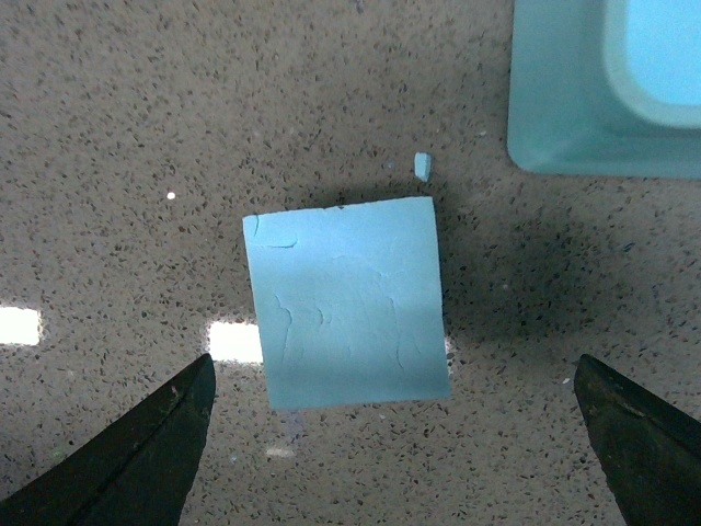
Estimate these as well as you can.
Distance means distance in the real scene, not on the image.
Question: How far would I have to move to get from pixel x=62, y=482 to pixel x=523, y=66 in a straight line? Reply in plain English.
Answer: Between pixel x=62, y=482 and pixel x=523, y=66, the distance is 169 millimeters.

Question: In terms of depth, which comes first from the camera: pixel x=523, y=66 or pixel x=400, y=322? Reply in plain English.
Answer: Out of pixel x=523, y=66 and pixel x=400, y=322, closest to the camera is pixel x=400, y=322.

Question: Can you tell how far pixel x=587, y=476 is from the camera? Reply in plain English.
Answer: Seen from the camera, pixel x=587, y=476 lies at a depth of 182 millimeters.

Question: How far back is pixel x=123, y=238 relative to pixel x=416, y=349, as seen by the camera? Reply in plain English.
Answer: The depth of pixel x=123, y=238 exceeds that of pixel x=416, y=349 by 64 millimeters.

